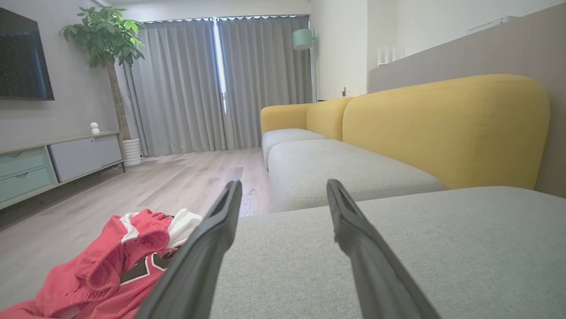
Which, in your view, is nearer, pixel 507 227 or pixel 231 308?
pixel 231 308

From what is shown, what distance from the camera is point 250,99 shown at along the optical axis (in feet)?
11.94

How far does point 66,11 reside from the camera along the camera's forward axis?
223.7 centimetres

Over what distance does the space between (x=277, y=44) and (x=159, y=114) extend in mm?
2255

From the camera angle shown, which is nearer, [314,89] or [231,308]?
[231,308]

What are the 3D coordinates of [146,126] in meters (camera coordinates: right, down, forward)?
(-2.256, -0.708, 3.526)

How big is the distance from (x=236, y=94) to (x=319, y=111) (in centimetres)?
186.9

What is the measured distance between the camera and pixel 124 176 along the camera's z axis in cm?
242.6

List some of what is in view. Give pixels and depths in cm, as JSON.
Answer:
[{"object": "garment", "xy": [106, 270], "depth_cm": 26.6}]

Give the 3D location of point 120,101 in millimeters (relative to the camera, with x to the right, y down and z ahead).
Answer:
(-2144, -886, 2783)

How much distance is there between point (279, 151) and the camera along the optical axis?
137.9 cm

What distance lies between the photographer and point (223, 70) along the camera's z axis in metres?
3.49

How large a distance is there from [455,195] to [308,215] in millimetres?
368

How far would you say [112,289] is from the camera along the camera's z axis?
0.822 ft

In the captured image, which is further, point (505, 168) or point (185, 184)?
point (185, 184)

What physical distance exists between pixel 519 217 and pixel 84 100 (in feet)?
11.82

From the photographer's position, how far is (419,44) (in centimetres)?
158.0

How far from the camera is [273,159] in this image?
1.30m
